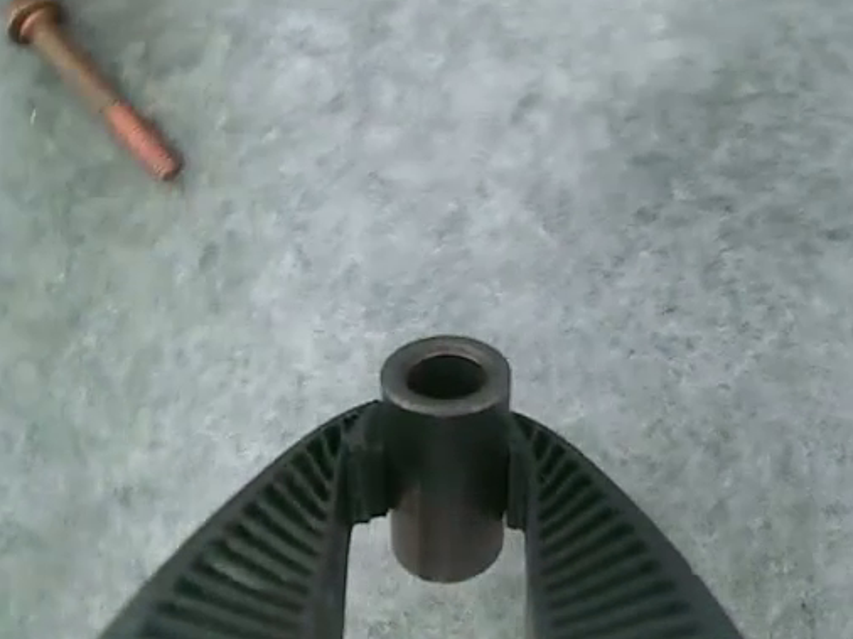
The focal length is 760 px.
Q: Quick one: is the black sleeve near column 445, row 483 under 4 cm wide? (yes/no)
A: Yes
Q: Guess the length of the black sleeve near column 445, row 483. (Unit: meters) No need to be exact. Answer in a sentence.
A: The object referred to as the black sleeve near column 445, row 483 is roughly 0.04 m long.
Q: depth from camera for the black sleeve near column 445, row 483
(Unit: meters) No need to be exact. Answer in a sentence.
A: From where the picture was taken, the black sleeve near column 445, row 483 is about 0.12 m away.
